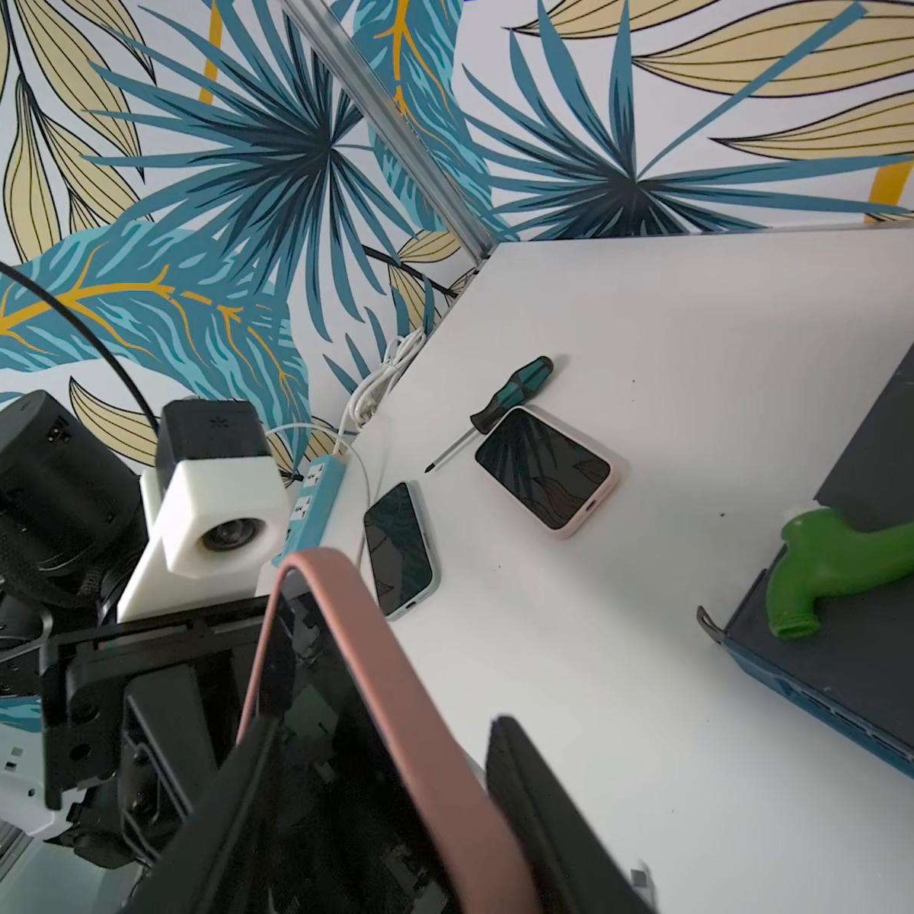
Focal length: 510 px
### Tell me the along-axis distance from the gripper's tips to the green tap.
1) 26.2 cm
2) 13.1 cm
2)

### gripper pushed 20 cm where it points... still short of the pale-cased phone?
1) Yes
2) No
1)

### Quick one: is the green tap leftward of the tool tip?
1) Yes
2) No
2)

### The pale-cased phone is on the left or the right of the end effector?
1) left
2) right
2)

